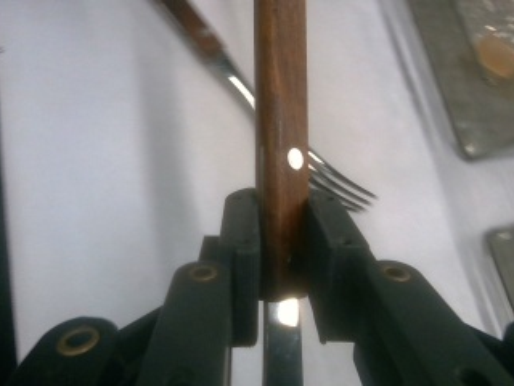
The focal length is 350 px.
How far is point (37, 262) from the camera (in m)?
0.128
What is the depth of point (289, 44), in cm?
8.6
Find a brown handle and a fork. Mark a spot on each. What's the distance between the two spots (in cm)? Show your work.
Brown handle: at (285, 151), depth ≈ 7.9 cm
Fork: at (330, 180), depth ≈ 18.4 cm
Offset across the image ≈ 3.5 cm
Depth offset = 18.4 - 7.9 = 10.5 cm
Straight-line distance = sqrt(offset across the image^2 + depth offset^2) = sqrt(3.5^2 + 10.5^2) = 11.1 cm
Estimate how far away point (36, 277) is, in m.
0.127
